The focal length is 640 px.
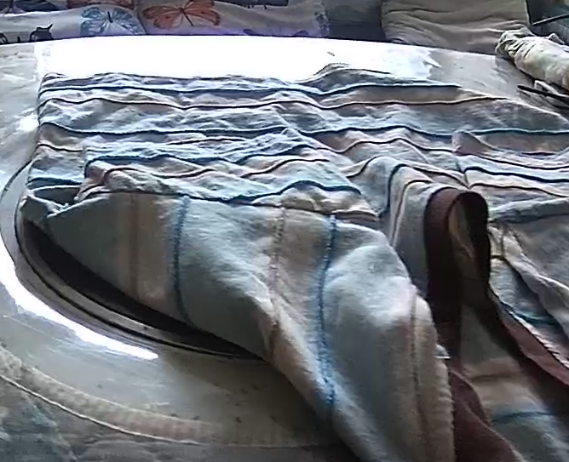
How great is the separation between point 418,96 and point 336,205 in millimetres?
221

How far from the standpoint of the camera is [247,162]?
365 millimetres

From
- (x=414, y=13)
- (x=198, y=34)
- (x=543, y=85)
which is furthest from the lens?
(x=414, y=13)

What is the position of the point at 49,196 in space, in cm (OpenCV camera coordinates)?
(-11.7, -1.9, 30.4)

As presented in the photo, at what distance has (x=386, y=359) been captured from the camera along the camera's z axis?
0.687 feet

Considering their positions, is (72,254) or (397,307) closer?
(397,307)

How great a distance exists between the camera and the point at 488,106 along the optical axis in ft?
1.599

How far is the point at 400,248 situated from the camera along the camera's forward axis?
303mm

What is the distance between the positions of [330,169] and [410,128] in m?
0.131

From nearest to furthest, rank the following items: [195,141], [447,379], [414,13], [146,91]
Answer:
1. [447,379]
2. [195,141]
3. [146,91]
4. [414,13]

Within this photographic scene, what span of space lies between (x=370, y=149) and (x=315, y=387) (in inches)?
9.34

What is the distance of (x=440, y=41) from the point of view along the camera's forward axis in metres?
2.024

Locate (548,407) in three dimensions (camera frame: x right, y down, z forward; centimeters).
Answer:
(10.6, 6.5, 22.8)

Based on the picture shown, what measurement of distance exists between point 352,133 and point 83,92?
0.633ft

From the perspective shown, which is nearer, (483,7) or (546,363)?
(546,363)

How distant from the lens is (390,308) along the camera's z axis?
0.227 meters

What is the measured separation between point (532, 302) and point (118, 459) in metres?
0.207

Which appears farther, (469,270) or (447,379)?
(469,270)

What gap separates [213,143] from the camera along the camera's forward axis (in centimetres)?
39.1

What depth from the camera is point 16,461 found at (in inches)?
7.11

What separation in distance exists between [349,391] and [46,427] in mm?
105

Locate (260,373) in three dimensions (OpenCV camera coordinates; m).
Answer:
(-0.009, 0.054, 0.236)

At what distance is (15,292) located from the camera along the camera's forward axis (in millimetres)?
255
